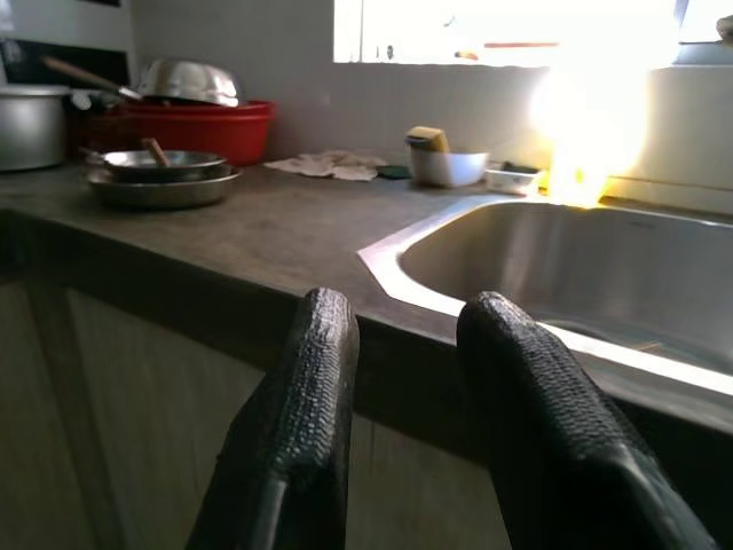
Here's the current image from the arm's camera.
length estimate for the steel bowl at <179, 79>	16.8 cm
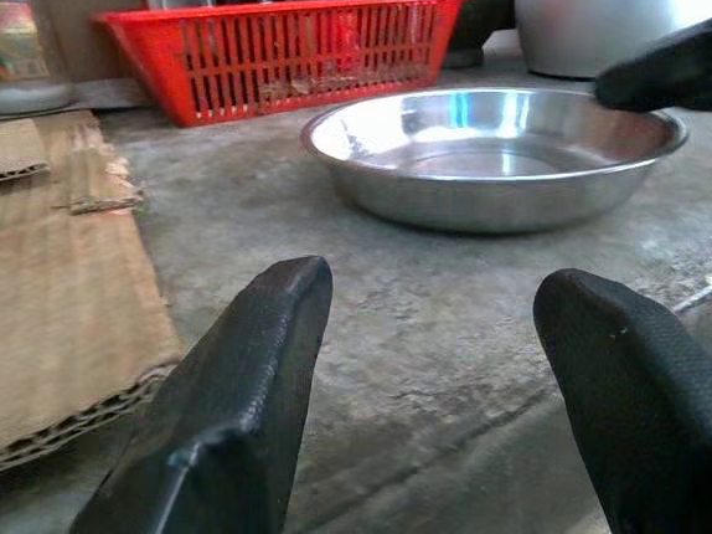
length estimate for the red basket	26.3 cm
